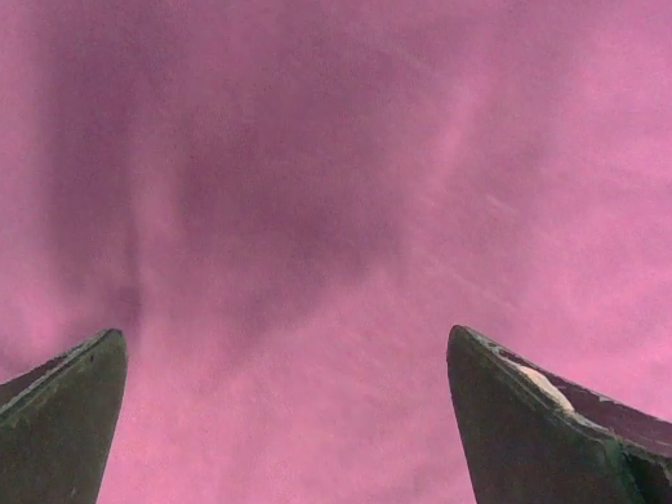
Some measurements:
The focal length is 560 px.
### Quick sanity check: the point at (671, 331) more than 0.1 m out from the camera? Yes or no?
Yes.

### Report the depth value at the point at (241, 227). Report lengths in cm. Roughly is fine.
16 cm.

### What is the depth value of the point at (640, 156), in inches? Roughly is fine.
7 in.

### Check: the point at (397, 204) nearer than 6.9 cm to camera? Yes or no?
No.

